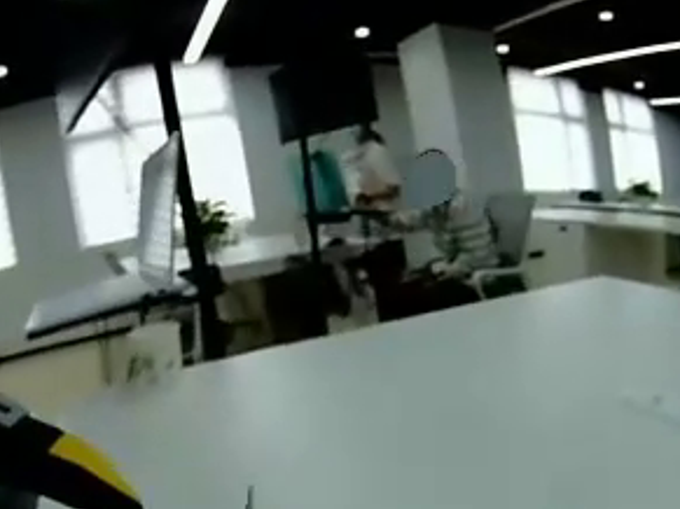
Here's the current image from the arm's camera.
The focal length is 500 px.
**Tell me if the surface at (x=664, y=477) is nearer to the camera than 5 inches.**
no

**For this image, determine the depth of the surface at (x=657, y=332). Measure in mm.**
649 millimeters

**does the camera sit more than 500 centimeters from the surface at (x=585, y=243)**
no

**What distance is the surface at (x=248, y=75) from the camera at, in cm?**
437.9 centimeters

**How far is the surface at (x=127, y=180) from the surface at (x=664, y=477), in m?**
4.288 meters

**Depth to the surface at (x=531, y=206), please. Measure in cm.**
229.4 centimeters

